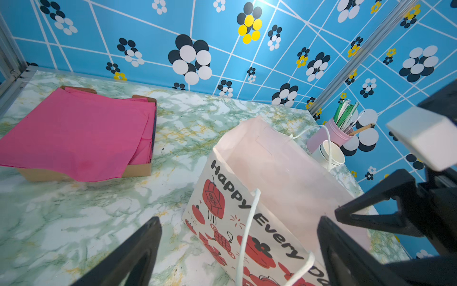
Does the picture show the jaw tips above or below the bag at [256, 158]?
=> The jaw tips appear below the bag at [256, 158] in the picture.
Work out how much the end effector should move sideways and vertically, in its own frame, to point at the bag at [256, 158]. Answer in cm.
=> It's 4 centimeters to the right and 8 centimeters down in the gripper's frame.
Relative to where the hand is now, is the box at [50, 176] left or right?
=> I'd say left.
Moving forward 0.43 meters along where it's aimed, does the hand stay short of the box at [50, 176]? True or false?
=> false
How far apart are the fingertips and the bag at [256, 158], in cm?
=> I'd put it at 21 centimeters.
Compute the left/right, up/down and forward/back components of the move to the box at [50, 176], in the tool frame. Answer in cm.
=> The fingertips will meet the box at [50, 176] after a gripper-frame move of 36 centimeters to the left, 12 centimeters down and 18 centimeters forward.
